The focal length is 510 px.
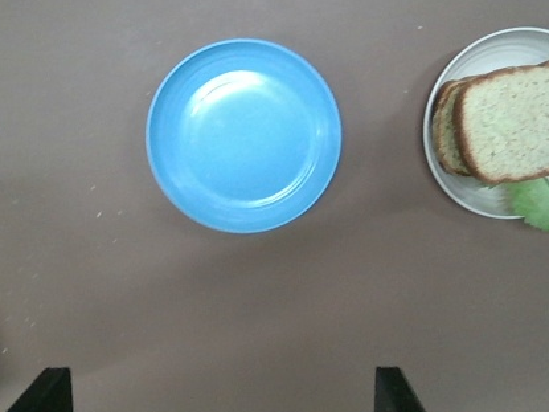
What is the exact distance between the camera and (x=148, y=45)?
1.692ft

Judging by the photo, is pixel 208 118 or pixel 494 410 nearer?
pixel 208 118

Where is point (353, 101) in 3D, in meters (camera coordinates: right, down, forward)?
(0.084, -0.111, 0.542)

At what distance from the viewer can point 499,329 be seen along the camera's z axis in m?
0.612

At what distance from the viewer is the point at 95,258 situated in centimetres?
56.4

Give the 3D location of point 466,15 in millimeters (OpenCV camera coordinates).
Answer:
(200, -199, 530)

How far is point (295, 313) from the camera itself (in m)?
0.592

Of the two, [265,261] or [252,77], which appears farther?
[265,261]

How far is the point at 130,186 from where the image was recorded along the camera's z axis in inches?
21.57

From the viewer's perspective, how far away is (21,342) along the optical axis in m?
0.581

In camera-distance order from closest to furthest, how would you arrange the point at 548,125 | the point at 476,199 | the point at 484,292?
the point at 548,125 < the point at 476,199 < the point at 484,292

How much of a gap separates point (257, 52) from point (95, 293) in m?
0.318

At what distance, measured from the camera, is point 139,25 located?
0.511 meters

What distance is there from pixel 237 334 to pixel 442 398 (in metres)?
0.259

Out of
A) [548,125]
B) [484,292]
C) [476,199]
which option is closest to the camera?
[548,125]

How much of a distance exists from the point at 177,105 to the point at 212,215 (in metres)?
0.120

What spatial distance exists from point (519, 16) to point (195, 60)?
0.341 m

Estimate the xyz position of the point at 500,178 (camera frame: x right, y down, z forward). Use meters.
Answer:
(0.213, -0.027, 0.489)

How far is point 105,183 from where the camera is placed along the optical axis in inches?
21.48

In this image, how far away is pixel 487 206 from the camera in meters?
0.564

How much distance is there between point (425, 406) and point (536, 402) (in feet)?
0.447

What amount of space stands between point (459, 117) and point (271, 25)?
0.207 meters
